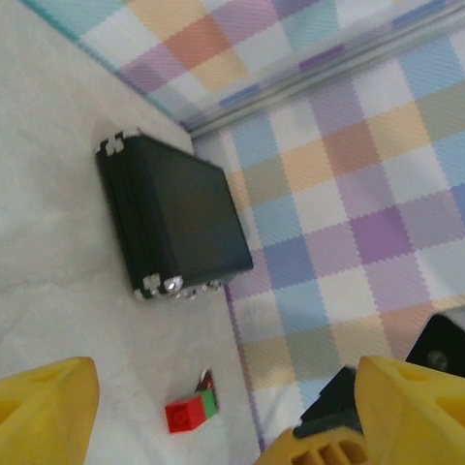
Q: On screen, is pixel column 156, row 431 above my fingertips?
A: no
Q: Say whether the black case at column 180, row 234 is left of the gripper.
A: yes
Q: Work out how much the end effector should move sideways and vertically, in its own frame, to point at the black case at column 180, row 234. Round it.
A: left by 2 in; down by 5 in
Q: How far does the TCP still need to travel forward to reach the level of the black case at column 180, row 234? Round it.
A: 14 in
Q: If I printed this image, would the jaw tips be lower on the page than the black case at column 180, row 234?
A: yes
